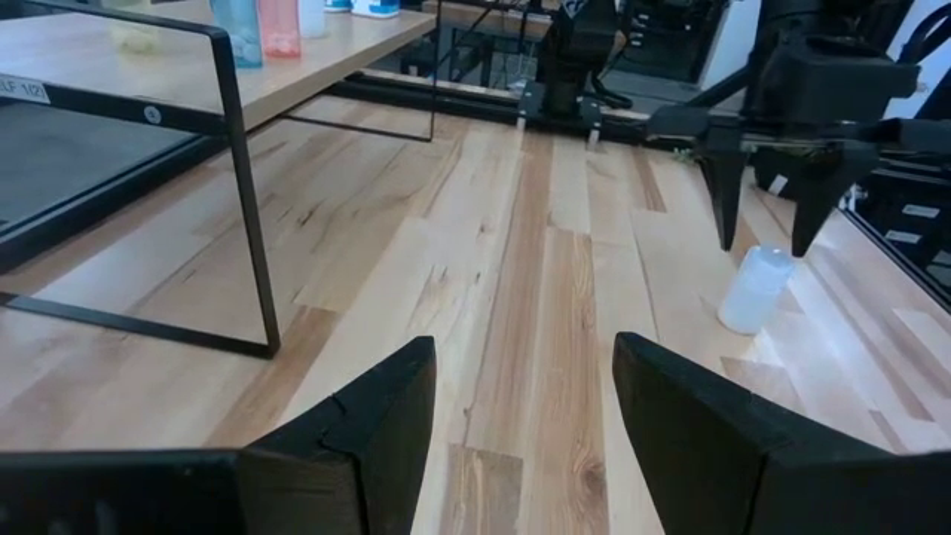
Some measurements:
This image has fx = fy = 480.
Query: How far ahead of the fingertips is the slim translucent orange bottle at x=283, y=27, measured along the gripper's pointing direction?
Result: 0.231 m forward.
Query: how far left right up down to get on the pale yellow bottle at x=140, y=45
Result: Needs 0.202 m left and 0.084 m up to point at the pale yellow bottle at x=140, y=45.
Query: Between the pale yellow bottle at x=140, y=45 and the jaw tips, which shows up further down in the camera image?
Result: In the camera image, the jaw tips appear further down.
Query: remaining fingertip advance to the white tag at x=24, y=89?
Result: Estimated 0.133 m.
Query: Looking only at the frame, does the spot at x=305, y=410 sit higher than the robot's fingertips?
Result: No.
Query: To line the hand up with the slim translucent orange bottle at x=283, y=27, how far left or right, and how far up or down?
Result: The move is 0.132 m left and 0.097 m up.
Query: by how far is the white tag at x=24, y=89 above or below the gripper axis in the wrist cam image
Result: Should be 0.059 m up.
